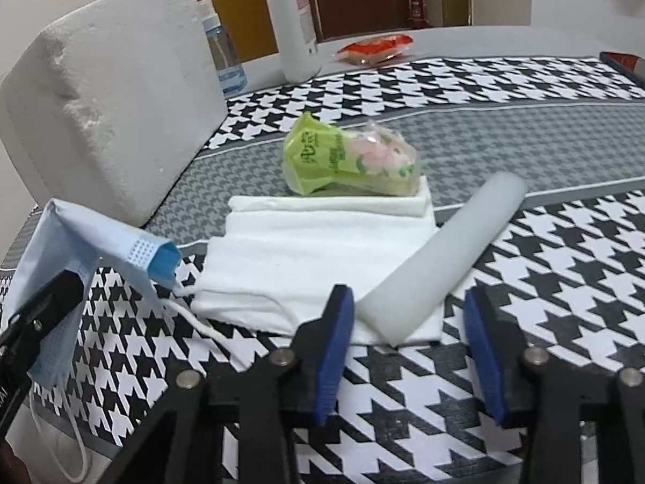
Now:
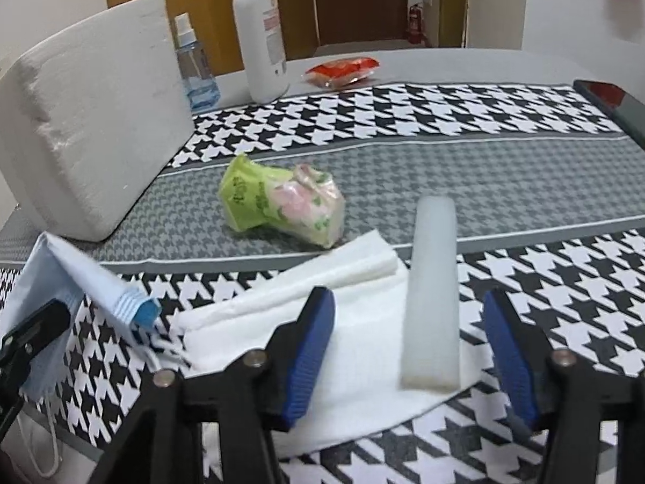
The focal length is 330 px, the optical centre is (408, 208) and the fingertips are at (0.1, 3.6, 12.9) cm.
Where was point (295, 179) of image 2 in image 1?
[372, 130]
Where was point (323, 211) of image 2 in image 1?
[405, 158]
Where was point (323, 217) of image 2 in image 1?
[407, 163]
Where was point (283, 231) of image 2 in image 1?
[357, 187]
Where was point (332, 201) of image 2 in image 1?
[413, 155]
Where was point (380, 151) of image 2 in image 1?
[438, 118]
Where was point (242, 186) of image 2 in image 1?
[313, 140]
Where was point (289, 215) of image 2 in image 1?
[370, 164]
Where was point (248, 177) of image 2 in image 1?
[319, 131]
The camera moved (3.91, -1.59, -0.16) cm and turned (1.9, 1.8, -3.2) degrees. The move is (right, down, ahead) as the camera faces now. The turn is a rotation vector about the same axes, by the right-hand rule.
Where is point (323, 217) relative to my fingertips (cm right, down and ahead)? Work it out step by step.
In image 1: (407, 163)
Lens distortion: small
With the camera's turn undone = (407, 163) rotated by (-1.9, -1.8, 3.2) degrees = (399, 174)
Disparity in x = 399 - 323 = 76 px
Pixels from centre = 399 - 408 = -9 px
Depth = (focal length × move right - pixels from centre × move ahead) / disparity = (330 × 3.91 - (-9) × (-0.16)) / 76 = (1290.3 - 1.44) / 76 = 1288.86 / 76 = 17.0 cm
Right of the camera = (x - centre x) × depth / focal length = (323 - 408) × 17.0 / 330 = -4.4 cm
Down from the camera = (y - centre y) × depth / focal length = (217 - 208) × 17.0 / 330 = 0.5 cm
Offset = (right, down, depth) - fingertips = (-4.4, 0.5, 17.0) - (0.1, 3.6, 12.9) = (-4.5, -3.1, 4.1) cm
Would the fingertips close on that exact spot? no
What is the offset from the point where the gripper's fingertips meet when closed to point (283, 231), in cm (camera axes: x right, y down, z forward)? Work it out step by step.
In image 1: (357, 187)
Lens distortion: too large to triangulate
Estimated depth ≈ 17.5 cm
Right of the camera ≈ -7.0 cm
Down from the camera ≈ 1.3 cm
Offset = (right, down, depth) - fingertips = (-7.0, 1.3, 17.5) - (0.1, 3.6, 12.9) = (-7.1, -2.3, 4.6) cm
Would the fingertips close on that exact spot? no
